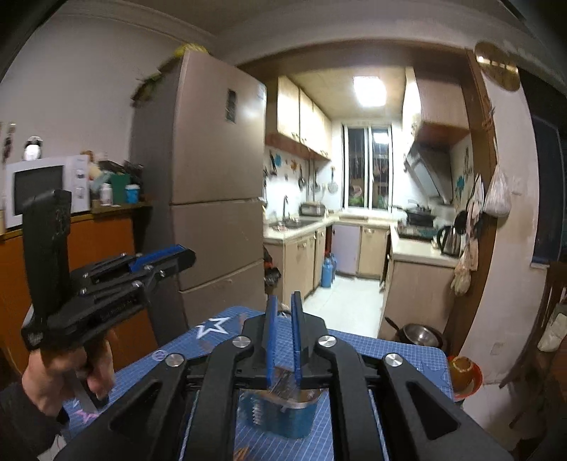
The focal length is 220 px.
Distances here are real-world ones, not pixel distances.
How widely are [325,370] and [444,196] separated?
204.3cm

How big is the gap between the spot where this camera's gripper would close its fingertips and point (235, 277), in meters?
0.981

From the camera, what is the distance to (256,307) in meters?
1.253

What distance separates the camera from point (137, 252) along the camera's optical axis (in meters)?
1.027

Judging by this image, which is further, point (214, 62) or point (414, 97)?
point (414, 97)

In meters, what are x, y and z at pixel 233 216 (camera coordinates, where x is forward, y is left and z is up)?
(1.012, 0.231, 0.118)

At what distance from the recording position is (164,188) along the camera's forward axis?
2.499 feet

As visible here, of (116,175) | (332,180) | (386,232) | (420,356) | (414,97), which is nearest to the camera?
(420,356)

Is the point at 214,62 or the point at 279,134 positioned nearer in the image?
the point at 214,62

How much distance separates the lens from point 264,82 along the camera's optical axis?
1.580 metres

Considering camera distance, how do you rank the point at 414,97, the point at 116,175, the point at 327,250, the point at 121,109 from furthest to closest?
the point at 327,250
the point at 414,97
the point at 121,109
the point at 116,175

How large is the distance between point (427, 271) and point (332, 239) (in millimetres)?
1788

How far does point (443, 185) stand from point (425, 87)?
0.897 m

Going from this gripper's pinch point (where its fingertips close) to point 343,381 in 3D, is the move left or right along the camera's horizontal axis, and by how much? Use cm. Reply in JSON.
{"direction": "right", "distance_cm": 1.7}

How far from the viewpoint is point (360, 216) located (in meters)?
3.004

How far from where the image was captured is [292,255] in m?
1.797

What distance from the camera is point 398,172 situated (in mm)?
2778

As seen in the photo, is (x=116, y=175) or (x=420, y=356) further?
(x=116, y=175)

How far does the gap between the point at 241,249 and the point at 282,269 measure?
67.3cm

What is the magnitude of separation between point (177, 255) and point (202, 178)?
2.409 feet

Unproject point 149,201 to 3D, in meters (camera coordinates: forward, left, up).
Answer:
(0.849, 0.602, 0.181)

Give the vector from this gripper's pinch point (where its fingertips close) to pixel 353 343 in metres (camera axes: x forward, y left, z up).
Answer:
(0.441, -0.207, -0.265)

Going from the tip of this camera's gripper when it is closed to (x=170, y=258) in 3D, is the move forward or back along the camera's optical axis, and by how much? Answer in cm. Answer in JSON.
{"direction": "forward", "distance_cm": 4.7}

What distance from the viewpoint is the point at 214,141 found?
2.743 ft

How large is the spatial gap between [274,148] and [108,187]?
202.4 cm

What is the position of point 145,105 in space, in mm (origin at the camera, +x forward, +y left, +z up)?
(834, 740, 733)

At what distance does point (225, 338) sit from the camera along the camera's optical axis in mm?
604
